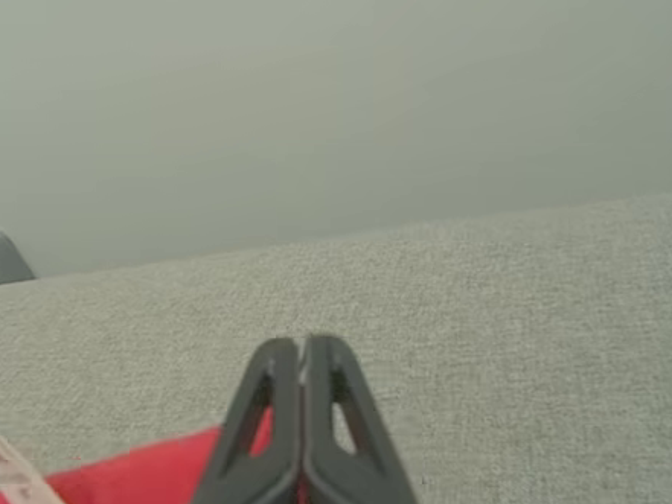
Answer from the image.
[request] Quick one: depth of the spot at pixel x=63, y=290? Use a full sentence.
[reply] The estimated depth of the spot at pixel x=63, y=290 from the camera is 33.7 cm.
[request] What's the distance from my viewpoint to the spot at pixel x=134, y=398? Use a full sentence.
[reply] In camera coordinates, the spot at pixel x=134, y=398 has a depth of 25.2 cm.
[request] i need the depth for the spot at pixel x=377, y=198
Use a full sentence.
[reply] Looking through the camera, the spot at pixel x=377, y=198 is about 58.6 cm away.
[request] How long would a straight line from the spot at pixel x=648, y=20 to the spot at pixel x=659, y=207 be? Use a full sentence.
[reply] Between the spot at pixel x=648, y=20 and the spot at pixel x=659, y=207, the distance is 23.0 cm.
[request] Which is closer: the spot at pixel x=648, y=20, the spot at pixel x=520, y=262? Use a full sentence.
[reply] The nearer to the camera, of the spot at pixel x=648, y=20 and the spot at pixel x=520, y=262, is the spot at pixel x=520, y=262.
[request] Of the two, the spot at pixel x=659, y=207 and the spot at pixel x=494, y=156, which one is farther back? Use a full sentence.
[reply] Of the pair the spot at pixel x=659, y=207 and the spot at pixel x=494, y=156, the one farther out is the spot at pixel x=494, y=156.
